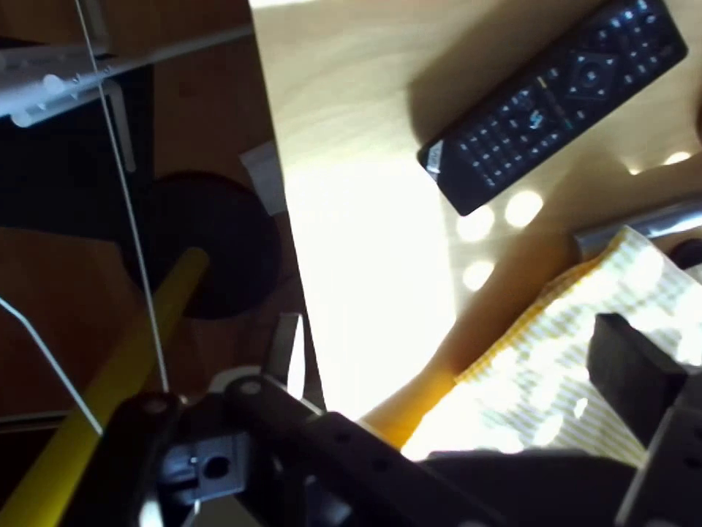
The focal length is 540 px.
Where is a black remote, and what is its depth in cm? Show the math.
Location: (621, 48)
Opposite edges: (527, 63), (579, 134)
Size in pixels = √((579 - 527)² + (134 - 63)²) = 88 px
Physical size ≈ 5.3 cm
Distance from the camera = focal length × physical size / size in pixels = 540 × 5.3 / 88 = 32.5 cm
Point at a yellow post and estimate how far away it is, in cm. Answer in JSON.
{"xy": [36, 503], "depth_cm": 61.4}
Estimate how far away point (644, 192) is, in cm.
37.1
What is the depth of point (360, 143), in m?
0.361
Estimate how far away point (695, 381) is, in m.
0.116
